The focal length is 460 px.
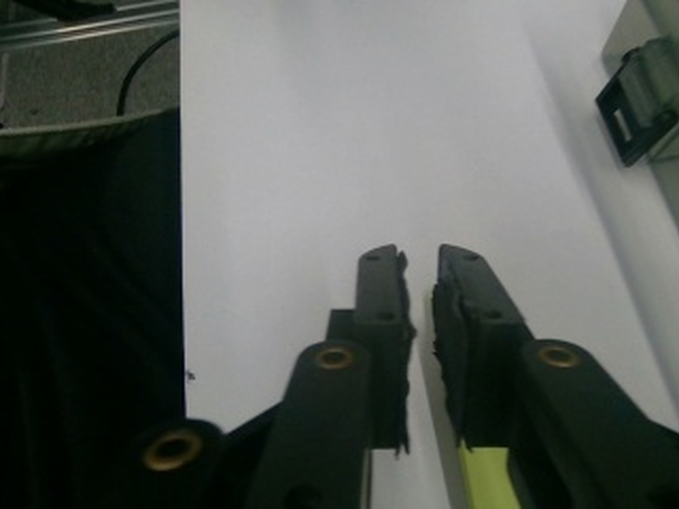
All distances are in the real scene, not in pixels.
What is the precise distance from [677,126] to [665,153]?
13 mm

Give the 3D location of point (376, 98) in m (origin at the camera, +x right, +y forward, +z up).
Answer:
(0.014, 0.169, 0.057)

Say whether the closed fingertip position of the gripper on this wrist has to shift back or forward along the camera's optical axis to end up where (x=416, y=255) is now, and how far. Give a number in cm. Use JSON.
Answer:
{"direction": "forward", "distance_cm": 3.3}

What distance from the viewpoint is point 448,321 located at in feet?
0.283

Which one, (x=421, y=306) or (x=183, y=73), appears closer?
(x=421, y=306)

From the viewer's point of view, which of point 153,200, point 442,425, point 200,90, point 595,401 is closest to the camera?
point 595,401

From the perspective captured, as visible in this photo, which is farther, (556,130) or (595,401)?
(556,130)

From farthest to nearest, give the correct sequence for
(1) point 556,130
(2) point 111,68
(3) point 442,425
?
(2) point 111,68 > (1) point 556,130 > (3) point 442,425

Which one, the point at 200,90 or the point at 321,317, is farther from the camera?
the point at 200,90

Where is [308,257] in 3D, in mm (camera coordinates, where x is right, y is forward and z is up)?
(-9, 149, -1)

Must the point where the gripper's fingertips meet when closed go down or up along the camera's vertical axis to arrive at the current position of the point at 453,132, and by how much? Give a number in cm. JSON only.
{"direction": "up", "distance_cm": 4.9}

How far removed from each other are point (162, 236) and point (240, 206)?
13.4 cm

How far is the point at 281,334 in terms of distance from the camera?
0.141m

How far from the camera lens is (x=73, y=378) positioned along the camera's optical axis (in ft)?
0.717

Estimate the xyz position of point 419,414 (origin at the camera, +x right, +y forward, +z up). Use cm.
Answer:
(2.3, 12.9, -4.5)

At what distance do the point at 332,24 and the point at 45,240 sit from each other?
194 millimetres

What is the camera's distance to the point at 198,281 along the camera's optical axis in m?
0.151

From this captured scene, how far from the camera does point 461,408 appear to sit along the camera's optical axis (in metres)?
0.078

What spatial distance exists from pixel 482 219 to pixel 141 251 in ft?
0.653

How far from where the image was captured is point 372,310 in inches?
3.07

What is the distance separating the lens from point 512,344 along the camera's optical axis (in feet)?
0.237

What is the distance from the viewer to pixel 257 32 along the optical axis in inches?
7.38

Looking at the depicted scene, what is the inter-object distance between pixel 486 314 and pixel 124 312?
0.226m

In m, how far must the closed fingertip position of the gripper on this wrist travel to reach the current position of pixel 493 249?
0.044

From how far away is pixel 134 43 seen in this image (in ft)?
3.615

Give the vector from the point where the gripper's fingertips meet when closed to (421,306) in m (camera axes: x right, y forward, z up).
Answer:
(0.007, 0.027, -0.009)

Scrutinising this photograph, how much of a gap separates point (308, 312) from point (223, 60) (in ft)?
0.357
